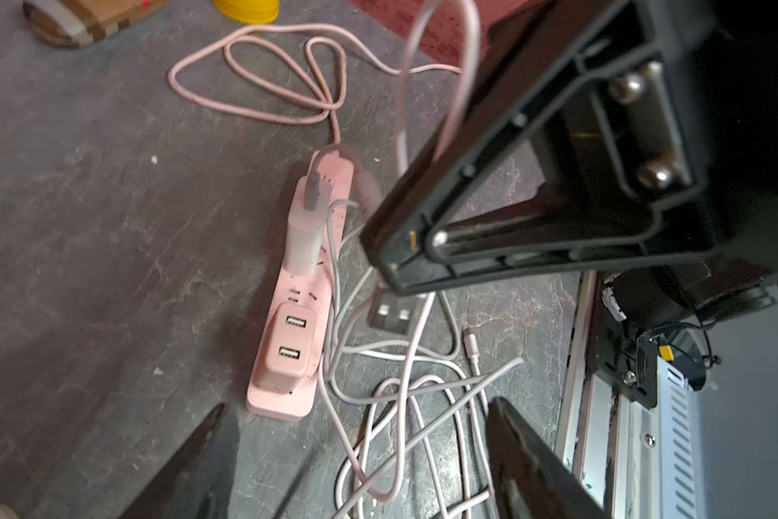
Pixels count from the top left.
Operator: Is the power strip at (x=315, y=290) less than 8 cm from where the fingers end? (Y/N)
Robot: N
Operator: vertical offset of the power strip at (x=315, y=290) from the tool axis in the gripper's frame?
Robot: 10.3 cm down
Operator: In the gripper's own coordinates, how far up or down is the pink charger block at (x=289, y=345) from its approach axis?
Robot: 8.2 cm down
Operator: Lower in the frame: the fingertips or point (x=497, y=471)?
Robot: point (x=497, y=471)
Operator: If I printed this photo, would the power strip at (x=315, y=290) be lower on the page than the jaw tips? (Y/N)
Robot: N
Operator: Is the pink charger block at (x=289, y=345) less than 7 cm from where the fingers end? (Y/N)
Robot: N
